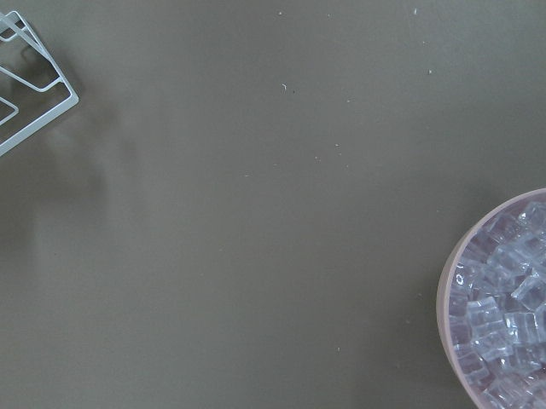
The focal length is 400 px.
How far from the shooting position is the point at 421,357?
0.373m

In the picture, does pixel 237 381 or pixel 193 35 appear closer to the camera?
pixel 237 381

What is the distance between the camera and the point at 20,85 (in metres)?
0.433

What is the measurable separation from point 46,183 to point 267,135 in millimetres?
238

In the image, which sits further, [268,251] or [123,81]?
[123,81]

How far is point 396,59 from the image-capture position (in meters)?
0.421

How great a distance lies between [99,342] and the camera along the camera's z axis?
390mm

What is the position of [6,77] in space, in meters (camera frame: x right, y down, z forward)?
(-0.295, -0.144, 0.436)

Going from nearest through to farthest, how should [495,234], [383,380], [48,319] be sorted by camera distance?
[495,234] < [383,380] < [48,319]

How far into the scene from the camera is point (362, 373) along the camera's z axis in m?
0.374

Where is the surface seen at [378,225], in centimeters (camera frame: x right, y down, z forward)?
(10.4, 1.8, 39.5)

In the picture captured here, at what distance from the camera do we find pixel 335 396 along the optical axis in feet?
1.219

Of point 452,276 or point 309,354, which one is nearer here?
point 452,276

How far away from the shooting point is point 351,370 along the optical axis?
37.4 cm

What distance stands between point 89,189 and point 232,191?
0.151 metres

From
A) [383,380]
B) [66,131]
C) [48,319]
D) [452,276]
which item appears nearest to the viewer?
[452,276]

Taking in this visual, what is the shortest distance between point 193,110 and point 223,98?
0.035 m

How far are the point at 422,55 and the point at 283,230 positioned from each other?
237 millimetres

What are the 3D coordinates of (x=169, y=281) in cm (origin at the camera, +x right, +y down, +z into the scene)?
(-10.4, 7.5, 39.6)

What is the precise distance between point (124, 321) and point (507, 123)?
43.4 cm

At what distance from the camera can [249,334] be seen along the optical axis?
1.260 feet

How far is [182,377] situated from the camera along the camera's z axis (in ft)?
1.249

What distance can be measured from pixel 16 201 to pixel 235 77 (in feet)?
0.871
